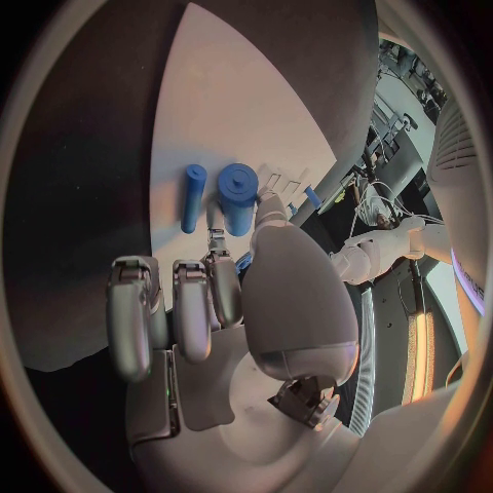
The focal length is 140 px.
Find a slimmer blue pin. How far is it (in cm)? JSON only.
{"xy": [193, 196], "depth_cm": 8.9}
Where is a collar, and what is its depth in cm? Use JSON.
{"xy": [238, 196], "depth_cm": 10.8}
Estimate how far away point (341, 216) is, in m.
2.21
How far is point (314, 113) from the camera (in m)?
0.12
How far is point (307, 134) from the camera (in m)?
0.14
